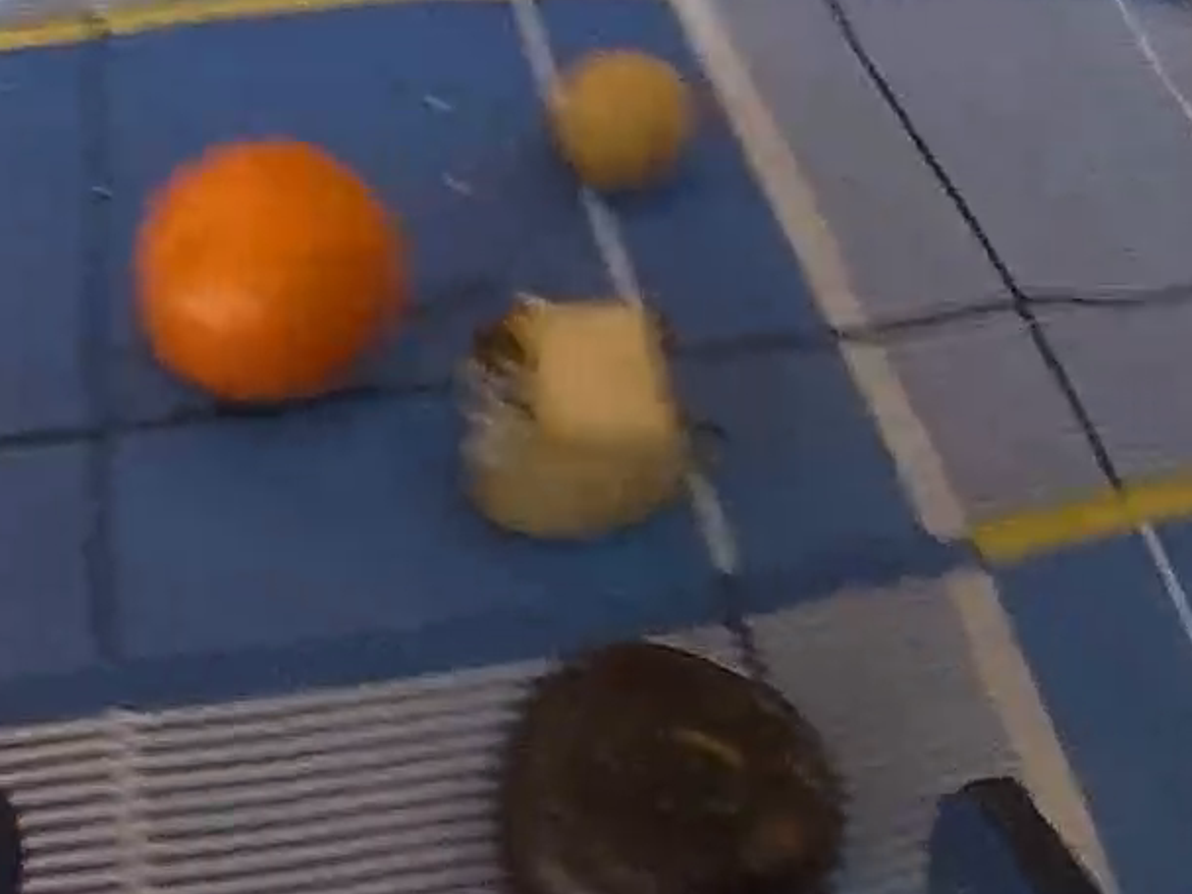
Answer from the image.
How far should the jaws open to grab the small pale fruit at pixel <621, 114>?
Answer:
Looks like 2.6 cm.
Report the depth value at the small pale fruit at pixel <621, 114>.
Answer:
Close to 21.8 cm.
